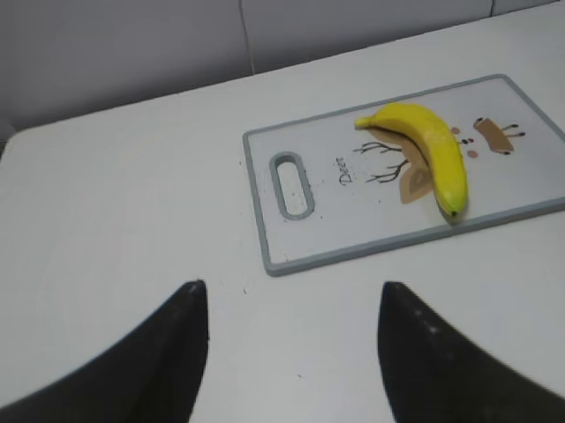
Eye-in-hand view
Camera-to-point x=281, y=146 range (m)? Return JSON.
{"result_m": 0.541}
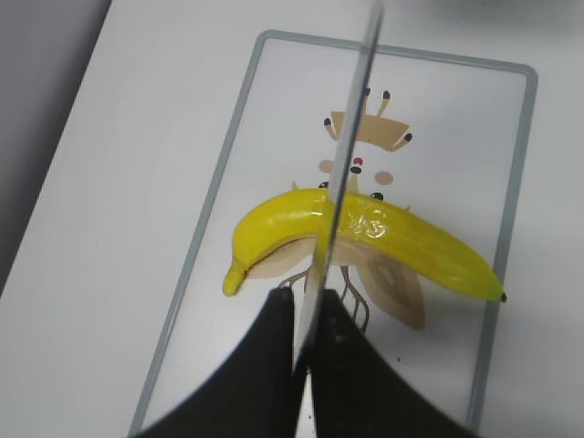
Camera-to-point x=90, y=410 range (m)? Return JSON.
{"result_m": 0.317}
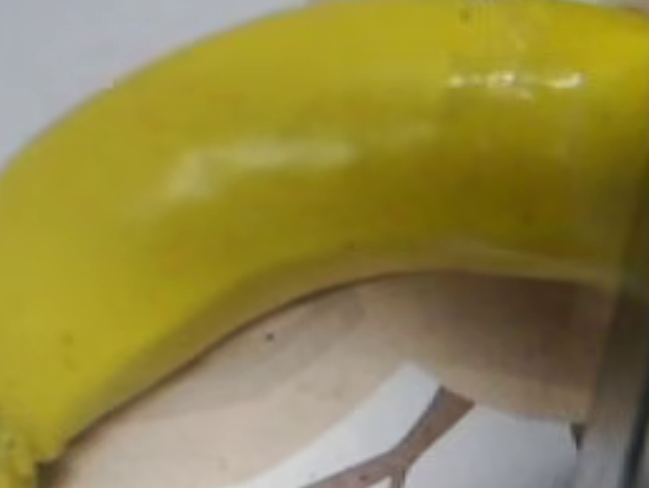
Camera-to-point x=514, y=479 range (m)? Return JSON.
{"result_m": 0.146}
